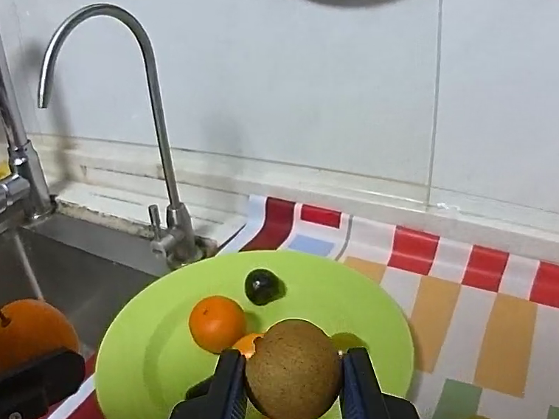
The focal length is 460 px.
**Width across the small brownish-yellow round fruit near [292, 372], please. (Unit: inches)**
1 in.

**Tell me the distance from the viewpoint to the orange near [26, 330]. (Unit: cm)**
16 cm.

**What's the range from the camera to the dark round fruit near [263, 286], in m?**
0.35 m.

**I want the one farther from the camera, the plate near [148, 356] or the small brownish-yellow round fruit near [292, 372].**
The plate.

